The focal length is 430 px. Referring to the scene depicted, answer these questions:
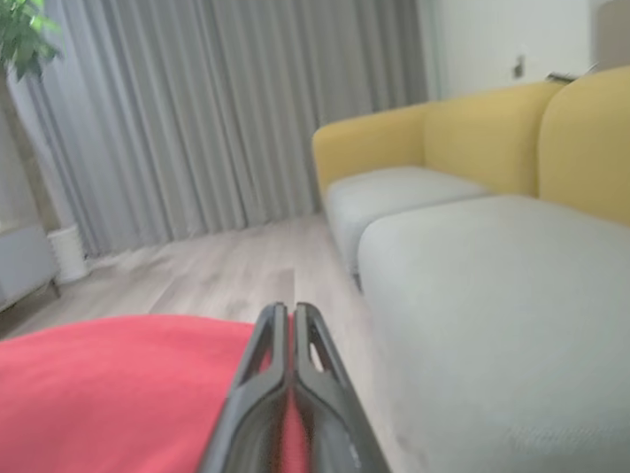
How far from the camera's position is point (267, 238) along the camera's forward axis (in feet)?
9.919

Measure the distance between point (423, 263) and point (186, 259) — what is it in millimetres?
2220

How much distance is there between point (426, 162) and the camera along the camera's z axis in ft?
8.667

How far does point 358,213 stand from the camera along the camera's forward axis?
173.3 cm

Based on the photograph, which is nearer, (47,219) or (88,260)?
(47,219)

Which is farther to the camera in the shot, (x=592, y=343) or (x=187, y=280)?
(x=187, y=280)

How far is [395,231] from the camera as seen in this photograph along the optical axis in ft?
4.157

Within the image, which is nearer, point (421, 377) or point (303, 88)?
point (421, 377)

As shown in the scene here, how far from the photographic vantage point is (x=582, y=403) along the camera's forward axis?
1.580ft

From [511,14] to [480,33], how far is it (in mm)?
346

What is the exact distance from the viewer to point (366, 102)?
3.478 metres

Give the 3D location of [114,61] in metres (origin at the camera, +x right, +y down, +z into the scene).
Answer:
(-1.513, -1.320, 3.293)

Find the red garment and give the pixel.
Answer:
(92,423)

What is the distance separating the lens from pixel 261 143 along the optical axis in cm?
348.4

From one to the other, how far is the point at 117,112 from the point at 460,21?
2.487 metres

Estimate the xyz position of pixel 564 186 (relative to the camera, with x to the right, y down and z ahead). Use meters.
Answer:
(0.732, -0.145, 1.328)

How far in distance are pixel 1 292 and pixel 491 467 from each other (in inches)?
93.35

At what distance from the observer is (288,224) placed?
11.027 ft
